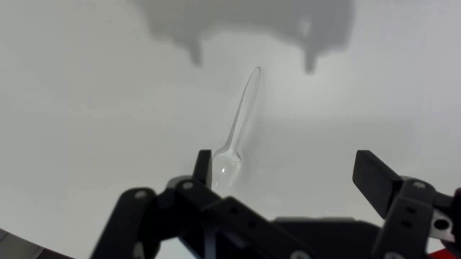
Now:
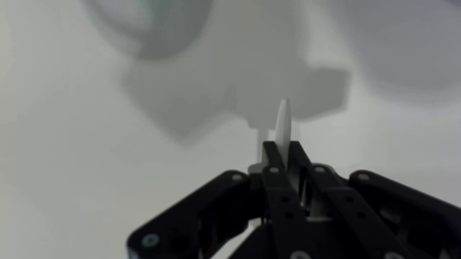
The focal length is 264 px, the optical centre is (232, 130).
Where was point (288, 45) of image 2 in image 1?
out of view
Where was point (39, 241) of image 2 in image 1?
out of view
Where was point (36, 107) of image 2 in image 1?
out of view
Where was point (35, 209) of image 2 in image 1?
out of view
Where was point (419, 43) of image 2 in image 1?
out of view
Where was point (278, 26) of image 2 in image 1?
out of view
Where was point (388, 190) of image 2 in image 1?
on the gripper
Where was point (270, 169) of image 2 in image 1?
on the gripper
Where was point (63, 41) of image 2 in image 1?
out of view
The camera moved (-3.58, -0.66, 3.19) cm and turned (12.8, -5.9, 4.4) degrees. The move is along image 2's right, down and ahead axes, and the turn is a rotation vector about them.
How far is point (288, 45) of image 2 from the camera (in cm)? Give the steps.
Same point in image 1: out of view, so can't triangulate
Estimated depth ≈ 19.3 cm
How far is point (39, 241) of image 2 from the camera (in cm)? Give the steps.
Same point in image 1: out of view, so can't triangulate
Estimated depth ≈ 30.4 cm
